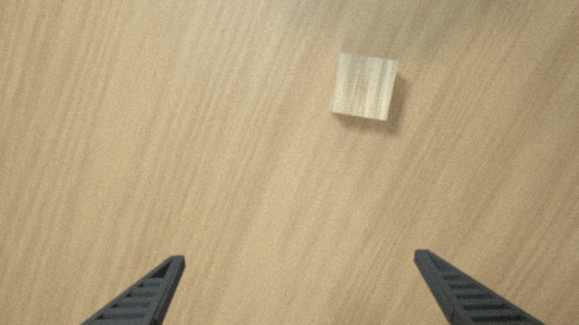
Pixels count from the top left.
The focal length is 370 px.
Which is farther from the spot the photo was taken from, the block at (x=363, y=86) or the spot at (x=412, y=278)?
The spot at (x=412, y=278)
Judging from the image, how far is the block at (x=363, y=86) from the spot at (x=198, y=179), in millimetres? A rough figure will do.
146 mm
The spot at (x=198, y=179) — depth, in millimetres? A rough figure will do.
288 mm
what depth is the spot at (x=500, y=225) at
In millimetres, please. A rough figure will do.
267 mm
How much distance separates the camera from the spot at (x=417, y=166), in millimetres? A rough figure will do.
267 mm
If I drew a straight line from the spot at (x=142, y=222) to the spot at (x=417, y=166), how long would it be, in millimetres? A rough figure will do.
221 mm
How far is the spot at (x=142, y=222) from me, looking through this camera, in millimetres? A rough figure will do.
301 mm
